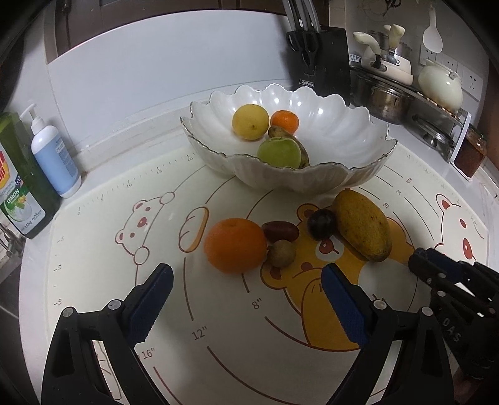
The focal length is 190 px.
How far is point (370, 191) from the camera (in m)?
0.214
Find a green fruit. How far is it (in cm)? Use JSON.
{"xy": [278, 153], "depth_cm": 18.5}
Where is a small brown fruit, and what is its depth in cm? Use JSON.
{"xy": [281, 253], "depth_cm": 14.5}
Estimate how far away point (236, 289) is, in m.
0.145
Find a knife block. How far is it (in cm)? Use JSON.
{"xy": [321, 59], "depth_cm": 28.6}
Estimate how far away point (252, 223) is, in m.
0.144
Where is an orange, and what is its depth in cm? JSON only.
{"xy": [235, 245], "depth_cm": 13.1}
